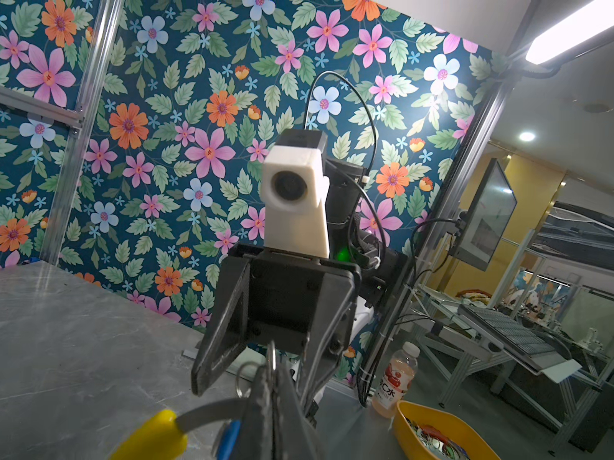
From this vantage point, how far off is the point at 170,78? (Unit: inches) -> Roughly 26.3in.
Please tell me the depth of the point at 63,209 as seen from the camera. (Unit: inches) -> Roughly 26.9in.
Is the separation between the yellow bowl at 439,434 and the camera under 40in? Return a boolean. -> True
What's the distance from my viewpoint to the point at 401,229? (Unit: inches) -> Roughly 29.7in.
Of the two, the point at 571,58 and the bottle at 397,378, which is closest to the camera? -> The point at 571,58.
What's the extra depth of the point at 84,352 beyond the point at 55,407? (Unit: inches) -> Roughly 4.2in.
